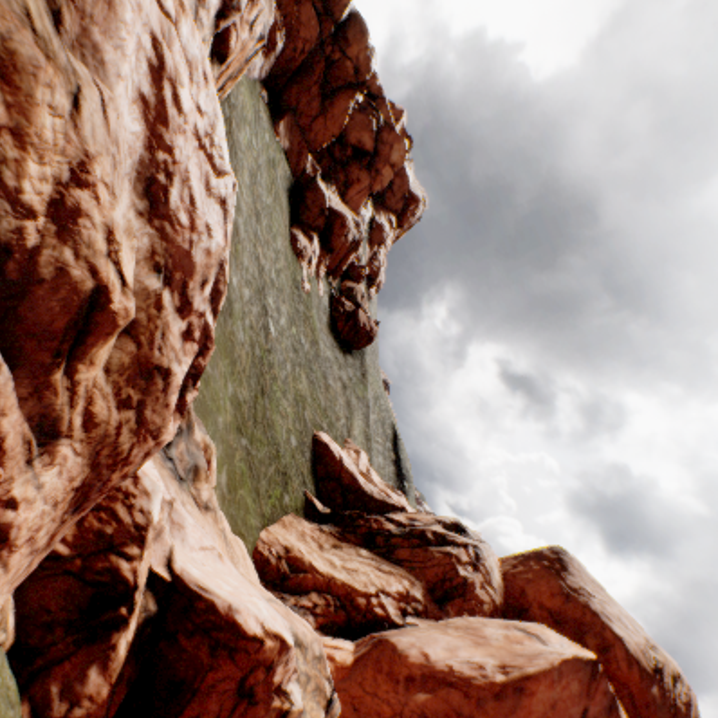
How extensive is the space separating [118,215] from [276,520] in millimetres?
33938

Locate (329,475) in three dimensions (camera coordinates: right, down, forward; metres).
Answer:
(-2.54, 9.43, 45.57)

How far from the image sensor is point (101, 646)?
28.5 ft

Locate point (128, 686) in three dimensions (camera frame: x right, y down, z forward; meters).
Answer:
(-4.05, 5.79, 9.18)

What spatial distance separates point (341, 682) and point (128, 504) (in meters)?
16.5

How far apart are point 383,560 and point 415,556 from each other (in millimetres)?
2095

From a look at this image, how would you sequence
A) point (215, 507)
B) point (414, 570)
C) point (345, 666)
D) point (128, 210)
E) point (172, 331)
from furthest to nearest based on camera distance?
point (414, 570), point (345, 666), point (215, 507), point (172, 331), point (128, 210)

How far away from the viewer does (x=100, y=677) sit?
28.0 ft

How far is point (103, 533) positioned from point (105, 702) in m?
2.78

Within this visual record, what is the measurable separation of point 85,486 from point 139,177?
8.70 feet

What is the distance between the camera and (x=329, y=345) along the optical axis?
58.3 metres

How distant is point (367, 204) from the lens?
7358 cm

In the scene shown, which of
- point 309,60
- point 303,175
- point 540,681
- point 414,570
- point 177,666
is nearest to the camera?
point 177,666

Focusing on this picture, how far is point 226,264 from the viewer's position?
5.97m

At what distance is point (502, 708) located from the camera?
66.2ft

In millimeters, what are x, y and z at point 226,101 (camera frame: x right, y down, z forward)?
(-8644, -16091, 37822)

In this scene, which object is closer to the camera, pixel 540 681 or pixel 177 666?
pixel 177 666

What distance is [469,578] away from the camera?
34.5m

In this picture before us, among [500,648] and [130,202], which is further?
[500,648]

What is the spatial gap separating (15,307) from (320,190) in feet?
186

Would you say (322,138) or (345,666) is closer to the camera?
(345,666)

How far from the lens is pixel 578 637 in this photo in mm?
34336

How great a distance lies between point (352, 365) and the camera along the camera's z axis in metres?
63.9
